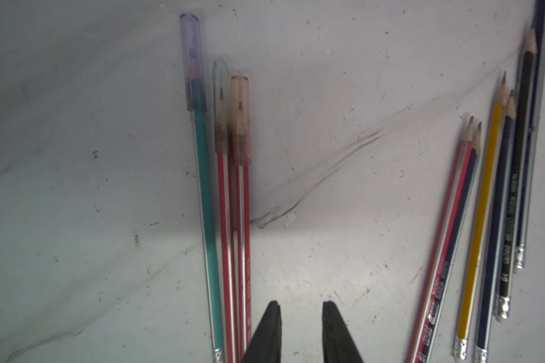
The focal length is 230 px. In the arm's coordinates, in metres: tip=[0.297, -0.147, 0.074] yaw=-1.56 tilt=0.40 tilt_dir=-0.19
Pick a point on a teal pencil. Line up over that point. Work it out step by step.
Teal pencil: at (189, 24)
Where the gripper would land: (298, 260)
Gap right in the image ≈ -0.061 m
Gap up in the image ≈ 0.133 m
Image right, in the arm's axes = (cos(yaw), sin(yaw)) = (cos(-1.56), sin(-1.56)) = (0.011, -1.000)
Image up, in the arm's axes = (-sin(yaw), cos(yaw)) = (1.000, 0.011)
Move = gap right × image right + gap up × image up = -0.061 × (0.011, -1.000) + 0.133 × (1.000, 0.011) = (0.132, 0.062) m
Goal = tip + move = (0.297, -0.147) + (0.132, 0.062) = (0.429, -0.085) m
Distance to move = √(0.132² + 0.062²) = 0.146 m
Lined up before the move (within 0.02 m)? 0.146 ≥ 0.02, so no
